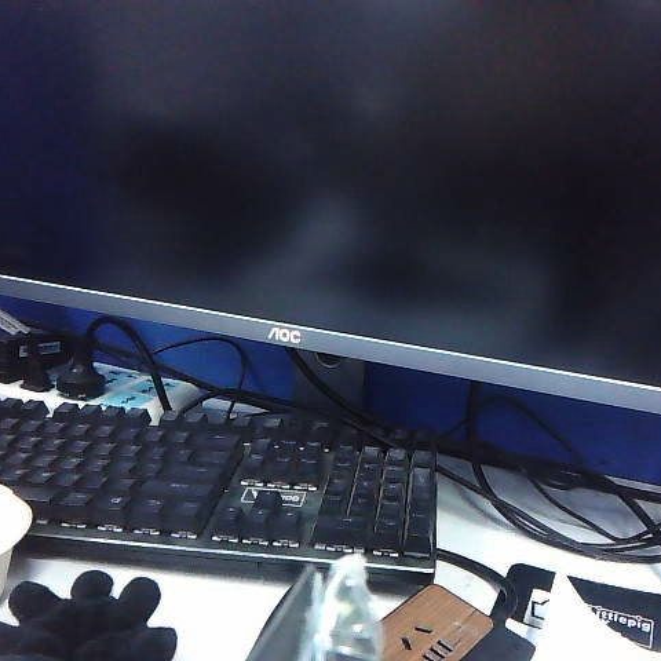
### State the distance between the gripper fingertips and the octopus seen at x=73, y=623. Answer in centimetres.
25.7

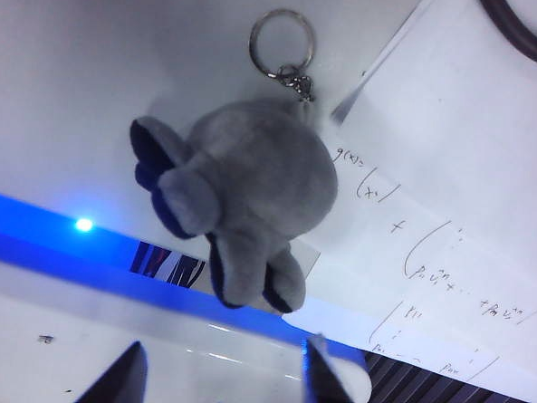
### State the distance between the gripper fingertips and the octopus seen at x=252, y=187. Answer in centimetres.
4.9

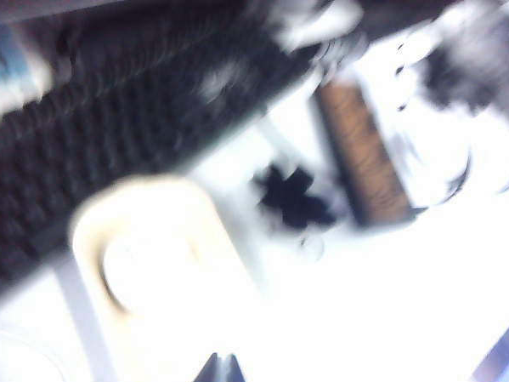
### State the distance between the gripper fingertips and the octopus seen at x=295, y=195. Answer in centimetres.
34.9

